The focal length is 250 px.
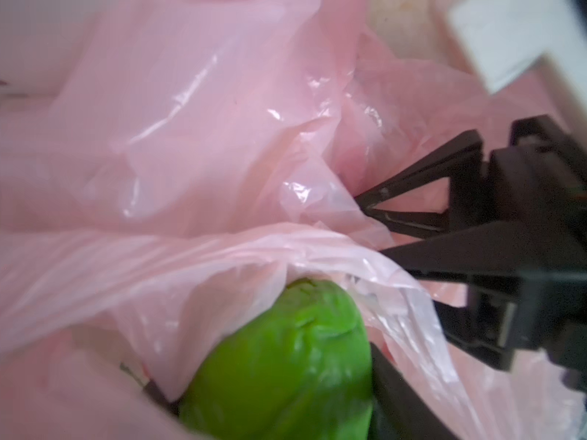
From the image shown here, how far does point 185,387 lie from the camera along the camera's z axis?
71 millimetres

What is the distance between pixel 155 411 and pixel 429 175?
0.155 m

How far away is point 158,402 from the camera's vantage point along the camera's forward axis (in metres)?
0.067

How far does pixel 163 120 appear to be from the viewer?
0.214ft

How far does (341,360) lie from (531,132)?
0.496 feet

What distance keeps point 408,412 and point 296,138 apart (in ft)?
0.267

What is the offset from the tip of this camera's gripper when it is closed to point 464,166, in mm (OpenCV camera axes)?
(99, -76, 45)

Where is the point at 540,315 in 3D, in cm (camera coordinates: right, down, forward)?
(8.7, 3.2, 9.6)

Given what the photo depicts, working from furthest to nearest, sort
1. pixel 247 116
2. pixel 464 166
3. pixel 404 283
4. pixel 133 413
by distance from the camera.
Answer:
pixel 464 166, pixel 404 283, pixel 247 116, pixel 133 413

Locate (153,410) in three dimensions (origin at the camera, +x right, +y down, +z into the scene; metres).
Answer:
(-0.038, 0.049, 0.064)

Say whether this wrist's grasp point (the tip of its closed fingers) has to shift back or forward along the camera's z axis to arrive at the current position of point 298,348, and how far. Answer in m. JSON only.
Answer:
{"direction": "back", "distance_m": 0.026}

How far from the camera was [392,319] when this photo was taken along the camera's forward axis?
11.4 centimetres

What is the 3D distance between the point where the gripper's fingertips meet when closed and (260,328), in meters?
0.031

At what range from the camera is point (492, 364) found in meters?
0.120

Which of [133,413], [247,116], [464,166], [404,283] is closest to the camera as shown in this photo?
[133,413]

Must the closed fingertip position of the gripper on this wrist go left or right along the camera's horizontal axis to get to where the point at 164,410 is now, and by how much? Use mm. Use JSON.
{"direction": "left", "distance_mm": 29}

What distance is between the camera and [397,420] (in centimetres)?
6.7

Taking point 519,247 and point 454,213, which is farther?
point 454,213

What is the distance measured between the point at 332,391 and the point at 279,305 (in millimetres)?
26

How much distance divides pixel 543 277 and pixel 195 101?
12.0 cm

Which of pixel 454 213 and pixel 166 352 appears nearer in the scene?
pixel 166 352

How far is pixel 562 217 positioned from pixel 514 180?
24 millimetres

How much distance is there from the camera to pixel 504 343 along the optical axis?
110 mm

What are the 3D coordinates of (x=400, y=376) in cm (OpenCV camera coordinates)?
(3.2, 4.4, 7.8)

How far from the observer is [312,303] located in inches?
3.12

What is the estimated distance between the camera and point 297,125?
0.314ft

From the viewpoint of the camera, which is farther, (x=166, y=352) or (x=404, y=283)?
(x=404, y=283)
